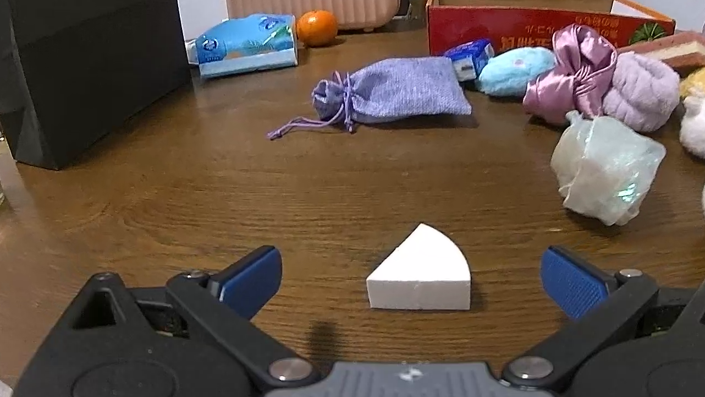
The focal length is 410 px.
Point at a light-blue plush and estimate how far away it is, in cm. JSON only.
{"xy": [516, 69], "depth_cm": 36.5}
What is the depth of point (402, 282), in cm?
16.4
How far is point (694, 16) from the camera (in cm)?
102.3
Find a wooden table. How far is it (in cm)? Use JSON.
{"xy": [205, 176], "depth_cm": 28.0}
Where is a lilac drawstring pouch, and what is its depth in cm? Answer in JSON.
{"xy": [390, 96], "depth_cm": 33.7}
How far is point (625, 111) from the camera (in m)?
0.310
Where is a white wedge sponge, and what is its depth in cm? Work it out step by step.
Position in the image: (419, 273)
Edges: (377, 267), (468, 267)
Size in pixels = 468 - 377 = 91 px
Actual size ≈ 3.8 cm
Depth = focal length × actual size / size in pixels = 410 × 3.8 / 91 = 17.1 cm
